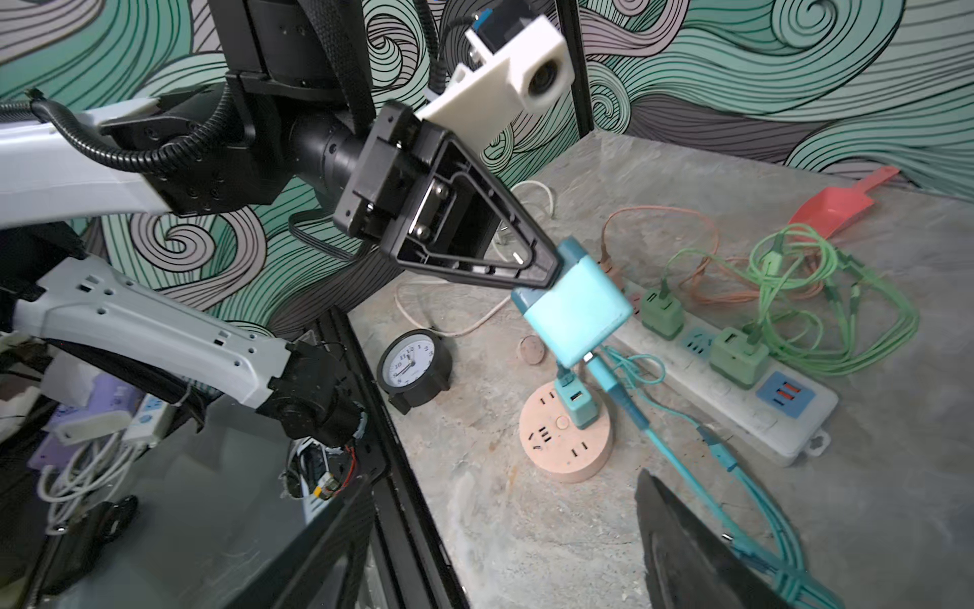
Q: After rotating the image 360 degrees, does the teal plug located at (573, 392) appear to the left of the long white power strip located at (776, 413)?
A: yes
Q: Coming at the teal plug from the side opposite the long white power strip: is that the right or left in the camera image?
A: left
